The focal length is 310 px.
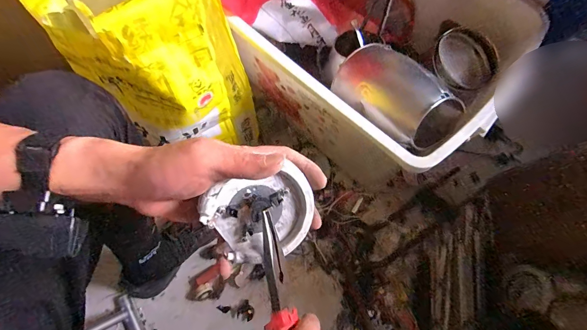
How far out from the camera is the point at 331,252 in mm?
712

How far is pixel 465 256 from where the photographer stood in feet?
2.320

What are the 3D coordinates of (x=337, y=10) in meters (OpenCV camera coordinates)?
(0.095, -0.333, 0.675)

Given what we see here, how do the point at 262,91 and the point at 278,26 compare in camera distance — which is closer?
the point at 278,26

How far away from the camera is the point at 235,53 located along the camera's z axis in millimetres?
485

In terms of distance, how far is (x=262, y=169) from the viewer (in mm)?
225

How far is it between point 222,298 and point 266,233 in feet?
1.601

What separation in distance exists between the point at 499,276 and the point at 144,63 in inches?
30.71

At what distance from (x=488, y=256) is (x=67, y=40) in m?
0.838

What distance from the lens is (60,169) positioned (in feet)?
0.794

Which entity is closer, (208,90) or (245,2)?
(208,90)

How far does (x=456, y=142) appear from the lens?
0.462 metres

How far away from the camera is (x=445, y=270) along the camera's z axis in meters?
0.692

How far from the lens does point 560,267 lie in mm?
641

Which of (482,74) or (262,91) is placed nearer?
(482,74)

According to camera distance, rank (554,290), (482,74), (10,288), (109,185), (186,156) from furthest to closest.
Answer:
1. (554,290)
2. (482,74)
3. (10,288)
4. (109,185)
5. (186,156)

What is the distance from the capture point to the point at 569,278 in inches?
24.63

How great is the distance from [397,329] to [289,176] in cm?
55.2

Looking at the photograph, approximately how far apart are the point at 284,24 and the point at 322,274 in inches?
20.75

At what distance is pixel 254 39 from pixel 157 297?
0.562 metres

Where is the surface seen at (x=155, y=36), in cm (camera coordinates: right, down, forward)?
(-13.5, -12.6, 30.9)

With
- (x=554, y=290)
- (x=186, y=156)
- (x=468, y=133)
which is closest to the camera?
(x=186, y=156)

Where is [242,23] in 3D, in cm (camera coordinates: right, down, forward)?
(-8.0, -22.3, 49.6)
